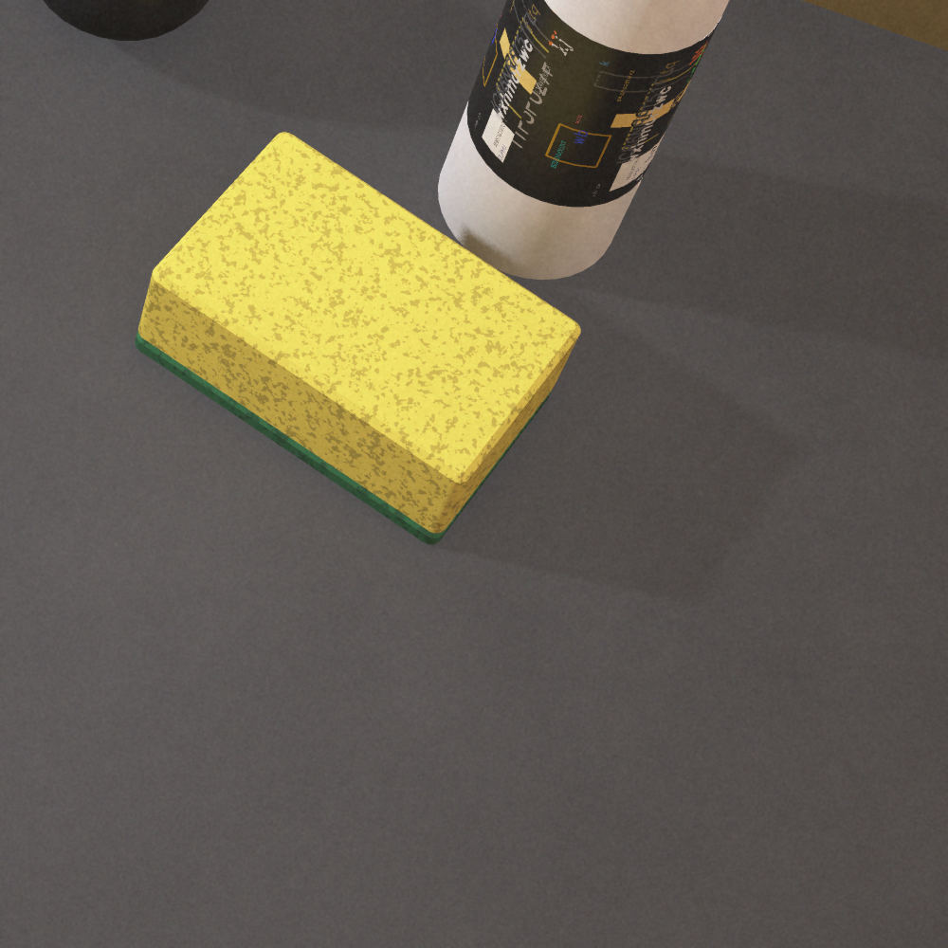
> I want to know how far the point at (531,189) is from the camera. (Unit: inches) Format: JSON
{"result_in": 33.7}
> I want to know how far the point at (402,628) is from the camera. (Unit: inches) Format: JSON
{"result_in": 32.2}
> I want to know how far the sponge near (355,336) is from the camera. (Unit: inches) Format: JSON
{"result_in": 32.2}
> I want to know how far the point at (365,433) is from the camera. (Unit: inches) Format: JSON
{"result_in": 31.9}
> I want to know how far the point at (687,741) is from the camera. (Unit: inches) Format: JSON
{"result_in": 32.4}
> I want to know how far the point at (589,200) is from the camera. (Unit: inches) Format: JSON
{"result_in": 33.9}
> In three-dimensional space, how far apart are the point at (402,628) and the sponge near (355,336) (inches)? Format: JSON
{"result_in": 3.4}
